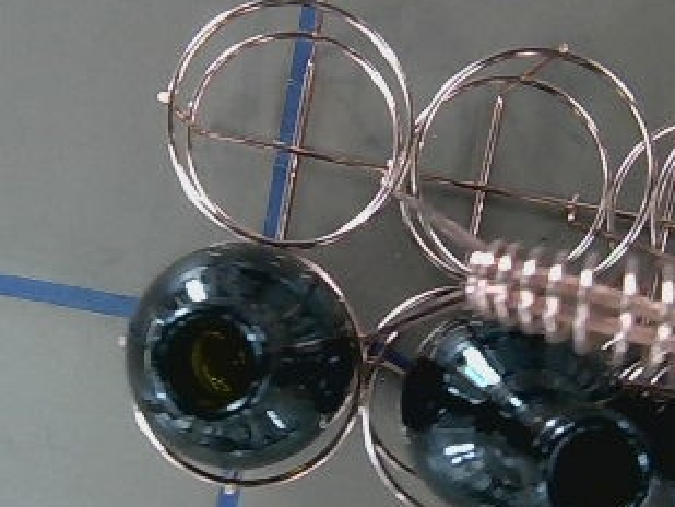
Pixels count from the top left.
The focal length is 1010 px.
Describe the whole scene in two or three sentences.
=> A shiny metal wire rack with round compartments sits on a grey surface marked with blue lines, seen from above. Two dark, glossy bottles stand in the front compartments, while the two most visible compartments behind them are empty. A pinkish, coiled wire wrapping runs along a bar at the right.
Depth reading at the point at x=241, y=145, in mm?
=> From the lens, the point at x=241, y=145 is about 472 millimeters away.
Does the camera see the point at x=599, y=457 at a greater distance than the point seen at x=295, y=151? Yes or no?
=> No.
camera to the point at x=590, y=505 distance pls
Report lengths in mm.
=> The point at x=590, y=505 sits 222 millimeters from the camera.
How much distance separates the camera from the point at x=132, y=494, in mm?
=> The distance from the camera to the point at x=132, y=494 is 475 millimeters.
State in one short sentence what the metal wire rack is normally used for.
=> It is normally used for holding bottles upright in separate ring-shaped slots.
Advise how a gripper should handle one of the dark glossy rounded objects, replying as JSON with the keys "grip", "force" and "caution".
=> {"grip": "close evenly around the neck or body", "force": "gentle but firm", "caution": "the surface looks smooth and may be slippery or breakable, so avoid knocking it against the metal rings"}
